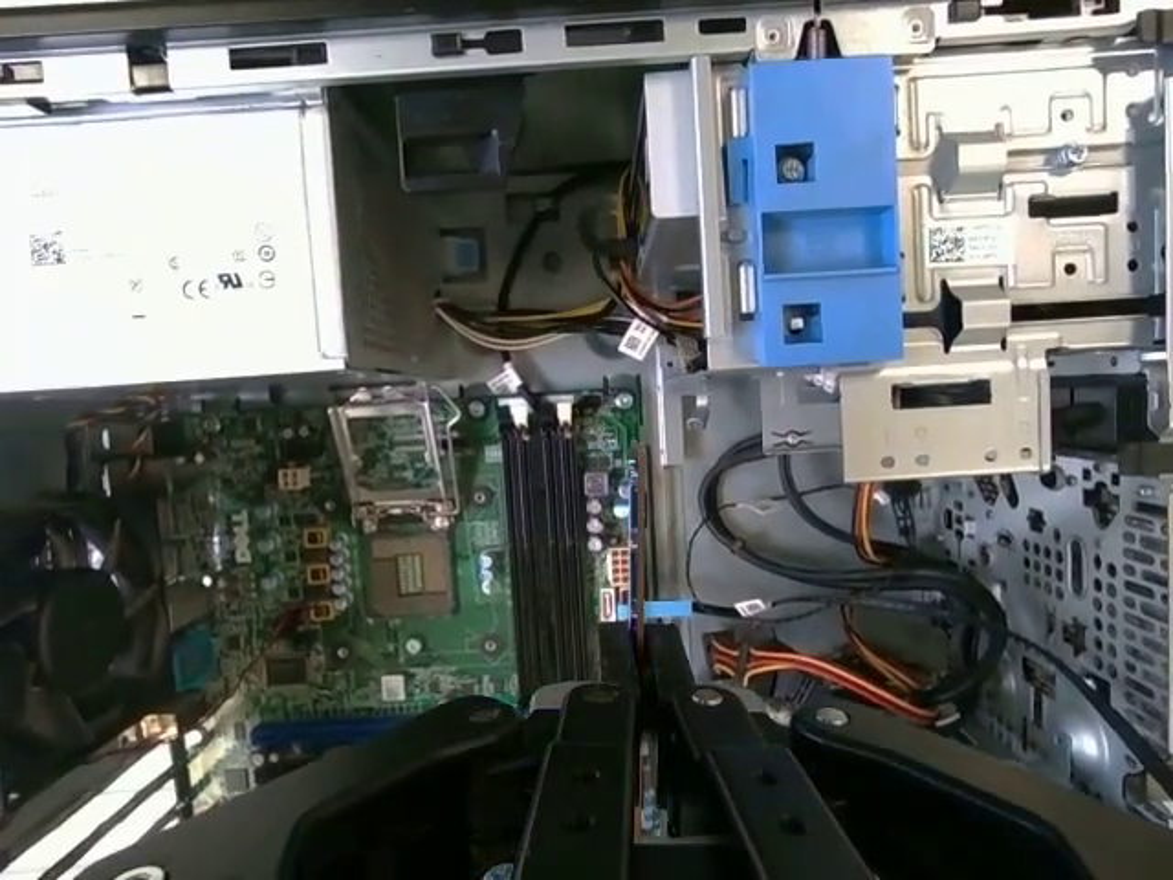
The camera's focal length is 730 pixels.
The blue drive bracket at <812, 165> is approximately 41 millimetres in width.
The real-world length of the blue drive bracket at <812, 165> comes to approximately 82 millimetres.
